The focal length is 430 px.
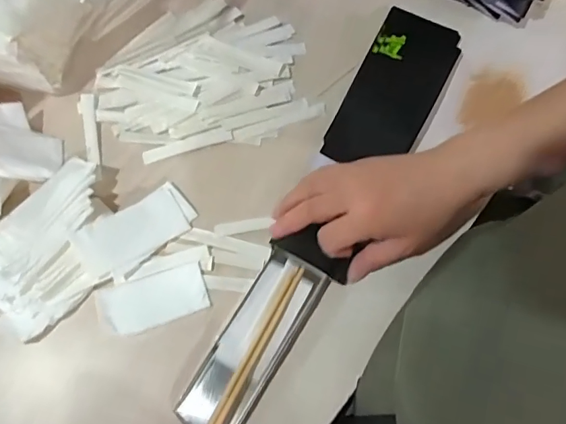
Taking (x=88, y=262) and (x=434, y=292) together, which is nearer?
(x=434, y=292)

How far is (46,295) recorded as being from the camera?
36.4 cm

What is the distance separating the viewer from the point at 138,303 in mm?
382

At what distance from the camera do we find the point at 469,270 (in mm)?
303

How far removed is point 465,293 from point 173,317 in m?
0.238

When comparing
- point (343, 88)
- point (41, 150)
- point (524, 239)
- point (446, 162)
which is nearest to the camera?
point (524, 239)

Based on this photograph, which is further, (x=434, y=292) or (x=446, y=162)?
(x=446, y=162)

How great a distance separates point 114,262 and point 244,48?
256 mm

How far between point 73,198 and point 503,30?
0.472 meters

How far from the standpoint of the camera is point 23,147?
39.2cm

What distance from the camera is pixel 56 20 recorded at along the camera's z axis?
0.388 m

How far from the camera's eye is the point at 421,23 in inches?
18.77

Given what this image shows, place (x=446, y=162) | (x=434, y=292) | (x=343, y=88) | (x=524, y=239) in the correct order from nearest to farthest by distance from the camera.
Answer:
(x=524, y=239)
(x=434, y=292)
(x=446, y=162)
(x=343, y=88)

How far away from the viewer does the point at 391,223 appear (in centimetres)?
35.2

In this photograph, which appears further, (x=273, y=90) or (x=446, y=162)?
(x=273, y=90)

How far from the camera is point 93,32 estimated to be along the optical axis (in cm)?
45.6

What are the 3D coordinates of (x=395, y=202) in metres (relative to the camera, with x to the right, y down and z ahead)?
(0.088, -0.008, 0.352)

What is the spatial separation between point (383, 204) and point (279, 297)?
12.0 cm

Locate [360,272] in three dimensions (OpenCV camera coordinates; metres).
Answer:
(0.068, 0.054, 0.390)

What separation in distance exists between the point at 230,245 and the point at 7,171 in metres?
0.216

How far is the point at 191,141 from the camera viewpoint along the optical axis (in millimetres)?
425

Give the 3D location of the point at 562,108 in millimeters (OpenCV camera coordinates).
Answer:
(204, -76, 339)

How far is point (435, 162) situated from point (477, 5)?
0.229m
